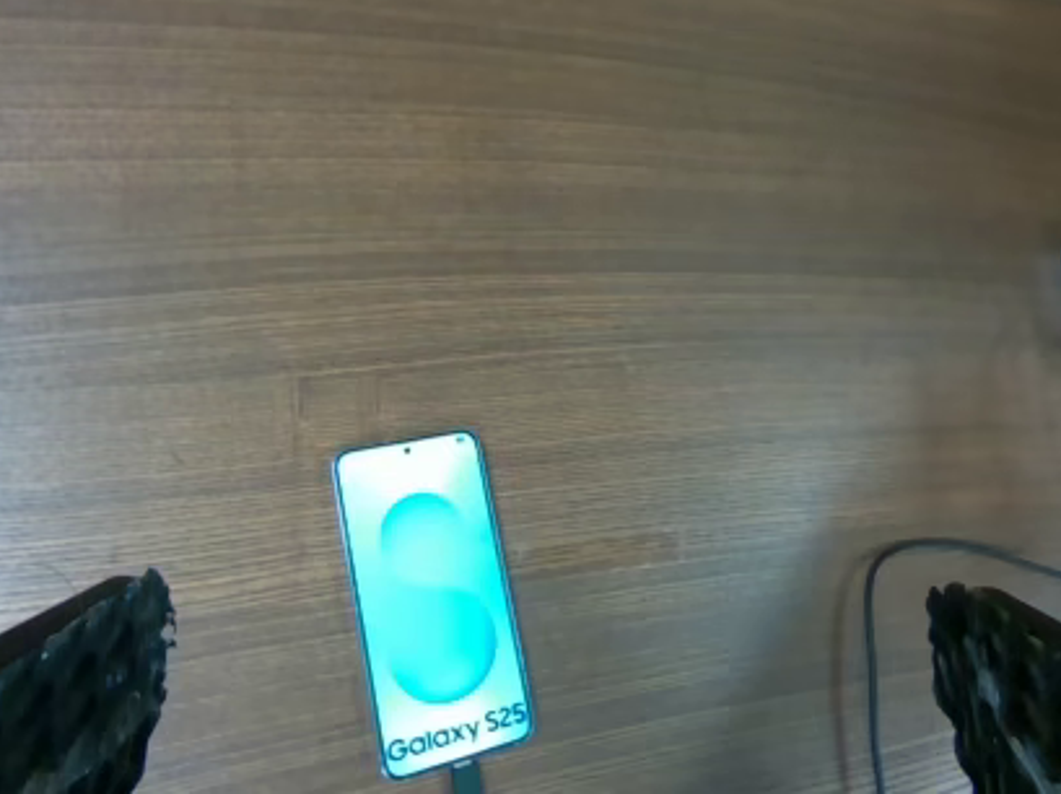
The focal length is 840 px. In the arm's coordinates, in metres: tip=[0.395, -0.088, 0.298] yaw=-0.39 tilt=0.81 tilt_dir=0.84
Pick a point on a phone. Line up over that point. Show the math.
Phone: at (411, 486)
Spot straight below the gripper: (331, 592)
Error right in the picture ≈ 0.031 m
Error up in the picture ≈ 0.047 m
Picture right, in the arm's axes = (cos(yaw), sin(yaw)) = (cos(-0.39), sin(-0.39)) = (0.925, -0.380)
Picture up, in the arm's axes = (-sin(yaw), cos(yaw)) = (0.380, 0.925)
Move = error right × picture right + error up × picture up = 0.031 × (0.925, -0.380) + 0.047 × (0.380, 0.925) = (0.047, 0.032) m
Target = tip + move = (0.395, -0.088) + (0.047, 0.032) = (0.442, -0.056) m
Distance to move = √(0.047² + 0.032²) = 0.057 m
Already lined up (within 0.02 m)? 0.057 ≥ 0.02, so no
